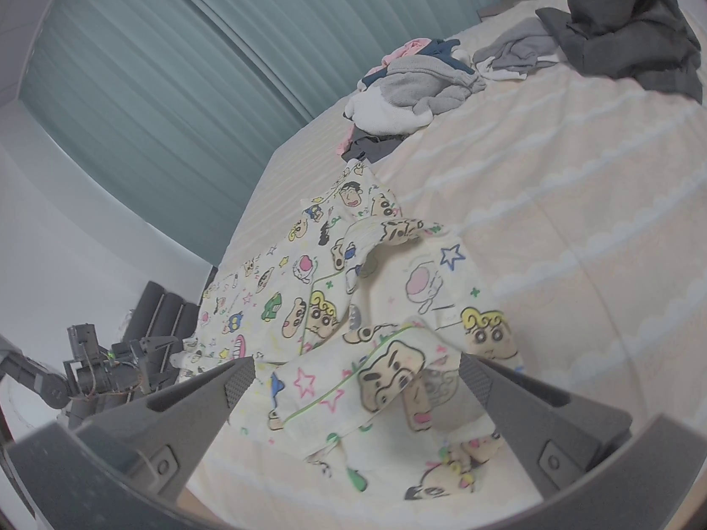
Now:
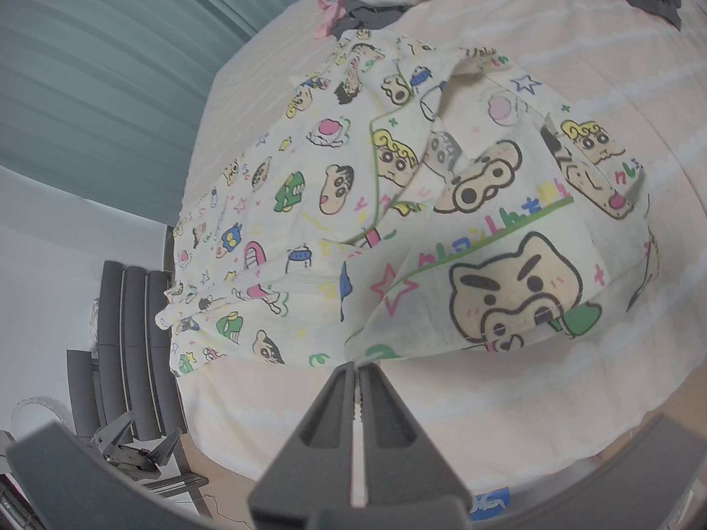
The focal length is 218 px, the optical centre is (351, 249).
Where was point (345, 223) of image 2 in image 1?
[290, 349]
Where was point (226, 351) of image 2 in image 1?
hidden
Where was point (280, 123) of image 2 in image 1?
[284, 242]
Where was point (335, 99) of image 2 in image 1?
[319, 237]
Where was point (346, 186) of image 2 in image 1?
[300, 320]
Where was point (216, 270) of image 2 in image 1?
[219, 342]
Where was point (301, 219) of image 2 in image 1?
[269, 334]
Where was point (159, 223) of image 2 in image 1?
[206, 261]
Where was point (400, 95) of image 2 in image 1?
[339, 262]
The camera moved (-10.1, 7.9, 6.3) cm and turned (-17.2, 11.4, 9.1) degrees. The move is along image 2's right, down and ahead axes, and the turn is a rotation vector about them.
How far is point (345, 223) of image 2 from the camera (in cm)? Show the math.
In image 1: (290, 349)
Lens distortion: small
Without the rotation = (290, 349) rotated by (17.2, -11.4, -9.1) degrees = (260, 293)
Parallax in x = 260 − 345 = -85 px
Pixels from centre = 260 − 351 = -91 px
Depth = (focal length × move right − pixels from centre × move ahead) ÷ parallax = (218 × (-10.1) − (-91) × 6.3) ÷ (-85) = (-2201.8 − (-573.3)) ÷ (-85) = -1628.5 ÷ (-85) = 19.2 cm
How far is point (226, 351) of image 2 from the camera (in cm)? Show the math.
In image 1: hidden, so can't triangulate
Depth by eye ≈ 21.7 cm
